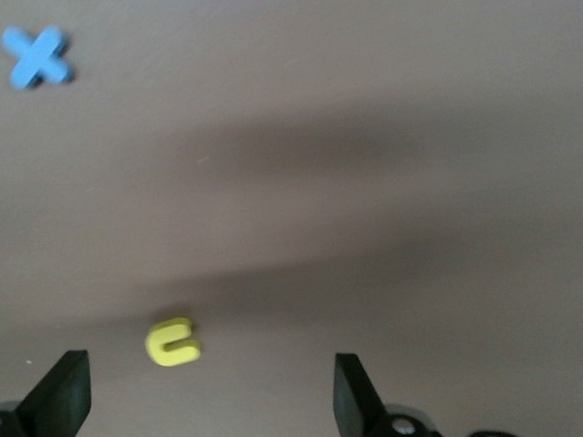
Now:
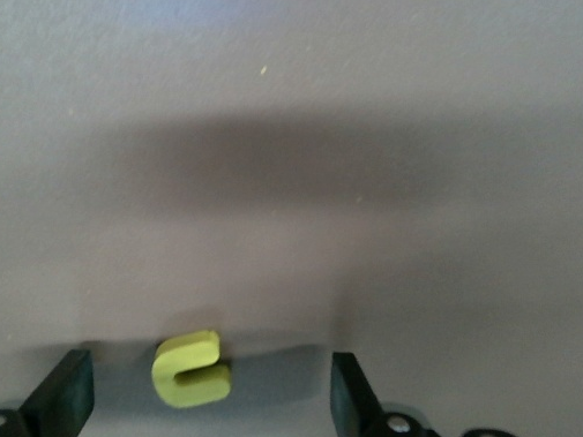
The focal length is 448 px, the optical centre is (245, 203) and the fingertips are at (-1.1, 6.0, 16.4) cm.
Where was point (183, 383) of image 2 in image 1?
[168, 349]
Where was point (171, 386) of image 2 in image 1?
[159, 351]
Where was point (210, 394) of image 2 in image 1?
[189, 357]
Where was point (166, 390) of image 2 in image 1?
[157, 353]
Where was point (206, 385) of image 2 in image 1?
[184, 350]
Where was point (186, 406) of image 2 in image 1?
[170, 365]
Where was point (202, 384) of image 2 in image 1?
[181, 349]
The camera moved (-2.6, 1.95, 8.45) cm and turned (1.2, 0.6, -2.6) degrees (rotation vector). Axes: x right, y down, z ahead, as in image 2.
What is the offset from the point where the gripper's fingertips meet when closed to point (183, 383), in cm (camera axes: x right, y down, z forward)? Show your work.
Match in image 1: (168, 349)
Lens distortion: small
Corrected for the turn = (168, 349) rotated by (-1.2, -0.6, 2.6) degrees = (156, 356)
Shift in x = 156 − 183 = -27 px
Pixels from centre = 156 − 245 = -89 px
Depth = (focal length × move right − pixels from centre × move ahead) ÷ shift = (448 × (-2.6) − (-89) × 8.45) ÷ (-27) = (-1164.8 − (-752.05)) ÷ (-27) = -412.75 ÷ (-27) = 15.3 cm
Right of the camera = (x − centre x) × depth ÷ focal length = (183 − 245) × 15.3 ÷ 448 = -2.1 cm
Down from the camera = (y − centre y) × depth ÷ focal length = (383 − 203) × 15.3 ÷ 448 = 6.1 cm
Offset = (right, down, depth) − fingertips = (-2.1, 6.1, 15.3) − (-1.1, 6.0, 16.4) = (-1.0, 0.1, -1.1) cm
Between the fingers? yes
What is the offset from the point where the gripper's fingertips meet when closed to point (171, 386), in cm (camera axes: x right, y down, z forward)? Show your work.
Match in image 1: (159, 351)
Lens distortion: small
Corrected for the turn = (159, 351) rotated by (-1.2, -0.6, 2.6) degrees = (147, 358)
Shift in y = 358 − 386 = -28 px
Pixels from centre = 358 − 203 = 155 px
Depth = (focal length × move down − pixels from centre × move ahead) ÷ shift = (448 × 1.95 − 155 × 8.45) ÷ (-28) = (873.6 − 1309.75) ÷ (-28) = -436.15 ÷ (-28) = 15.6 cm
Right of the camera = (x − centre x) × depth ÷ focal length = (171 − 245) × 15.6 ÷ 448 = -2.6 cm
Down from the camera = (y − centre y) × depth ÷ focal length = (386 − 203) × 15.6 ÷ 448 = 6.4 cm
Offset = (right, down, depth) − fingertips = (-2.6, 6.4, 15.6) − (-1.1, 6.0, 16.4) = (-1.5, 0.4, -0.8) cm
Between the fingers? yes
